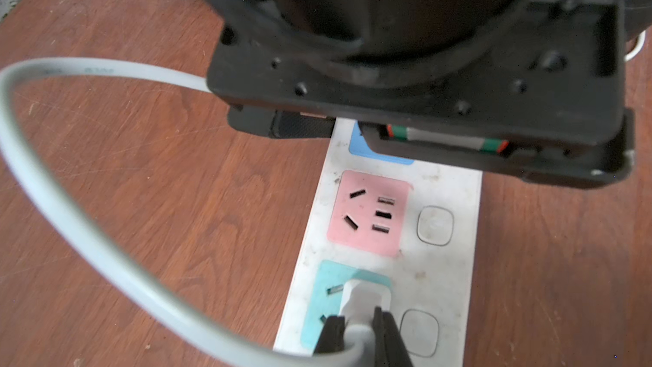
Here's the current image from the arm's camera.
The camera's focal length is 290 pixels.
(1) the white plug at (359,319) relative to the jaws, all three axes please
Solution: 0.1 inches left, then 0.4 inches up, then 0.1 inches back
(2) To center the gripper on the power strip at (428,276), go left or right?
Solution: right
(3) how much further forward from the jaw tips to the power strip at (428,276)
Solution: approx. 1.2 inches
